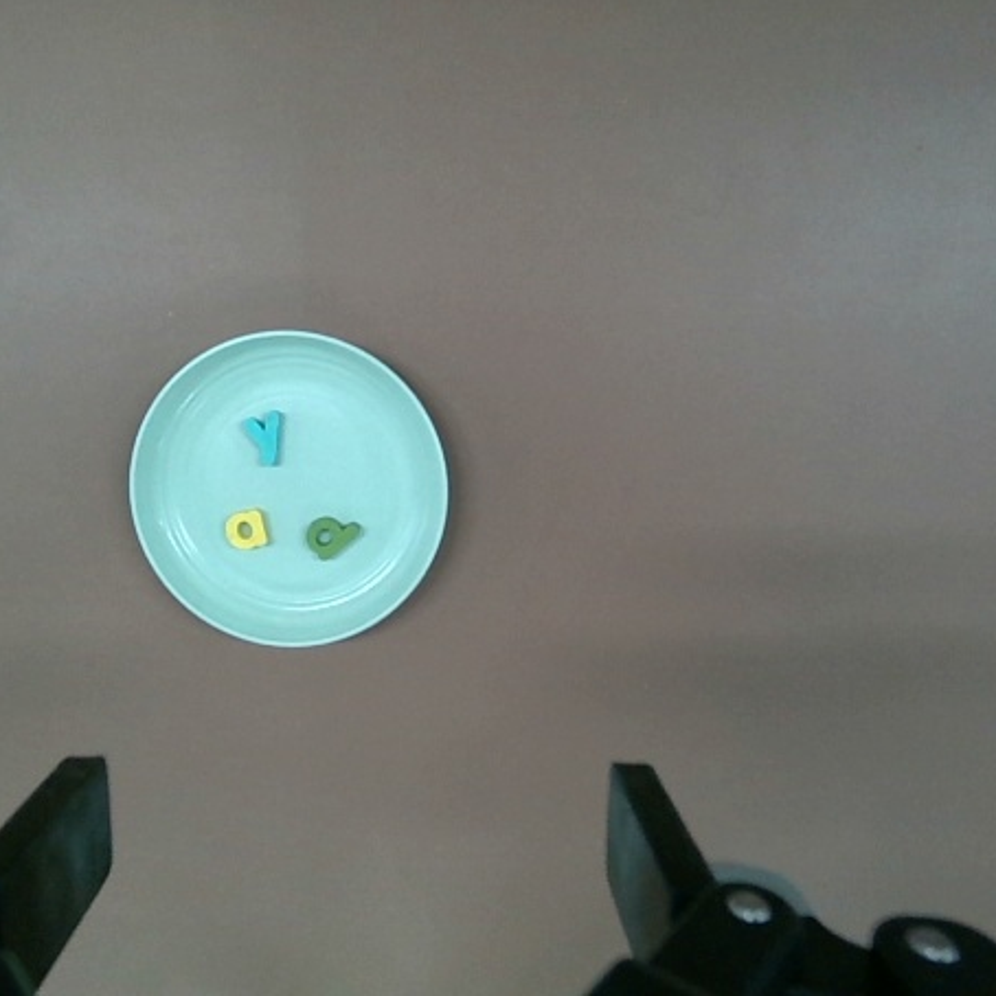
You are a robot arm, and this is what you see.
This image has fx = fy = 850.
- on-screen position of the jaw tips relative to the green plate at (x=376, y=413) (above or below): Below.
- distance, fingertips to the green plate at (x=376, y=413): 38.4 centimetres.
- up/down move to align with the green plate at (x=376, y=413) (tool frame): 5.4 centimetres up.
